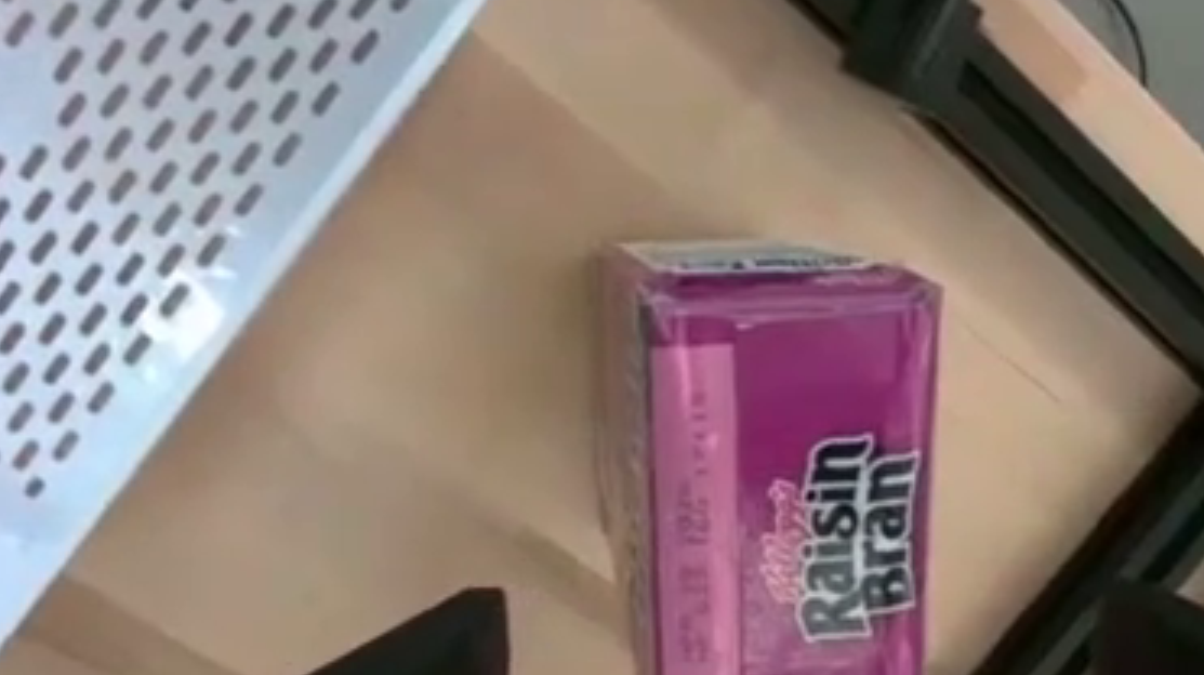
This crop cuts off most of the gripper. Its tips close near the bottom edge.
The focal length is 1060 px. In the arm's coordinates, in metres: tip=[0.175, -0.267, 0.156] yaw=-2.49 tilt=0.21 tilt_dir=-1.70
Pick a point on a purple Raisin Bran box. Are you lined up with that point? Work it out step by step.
Purple Raisin Bran box: pixel (767, 335)
Where the gripper would land: (759, 536)
Offset right in the picture ≈ 0.001 m
Offset up in the picture ≈ 0.027 m
Picture right, in the arm's axes = (cos(yaw), sin(yaw)) = (cos(-2.49), sin(-2.49)) = (-0.795, -0.606)
Picture up, in the arm's axes = (-sin(yaw), cos(yaw)) = (0.606, -0.795)
Move = offset right × picture right + offset up × picture up = 0.001 × (-0.795, -0.606) + 0.027 × (0.606, -0.795) = (0.016, -0.022) m
Goal = tip + move = (0.175, -0.267) + (0.016, -0.022) = (0.191, -0.289) m
Distance to move = √(0.016² + (-0.022)²) = 0.027 m
Lined up (within 0.02 m)? 0.027 ≥ 0.02, so no
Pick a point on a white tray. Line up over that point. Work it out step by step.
White tray: pixel (60, 89)
Where the gripper would land: (759, 536)
Offset right in the picture ≈ -0.134 m
Offset up in the picture ≈ 0.072 m
Picture right, in the arm's axes = (cos(yaw), sin(yaw)) = (cos(-2.49), sin(-2.49)) = (-0.795, -0.606)
Picture up, in the arm's axes = (-sin(yaw), cos(yaw)) = (0.606, -0.795)
Move = offset right × picture right + offset up × picture up = -0.134 × (-0.795, -0.606) + 0.072 × (0.606, -0.795) = (0.150, 0.024) m
Goal = tip + move = (0.175, -0.267) + (0.150, 0.024) = (0.325, -0.243) m
Distance to move = √(0.150² + 0.024²) = 0.152 m
Lined up before the move (within 0.02 m)? 0.152 ≥ 0.02, so no
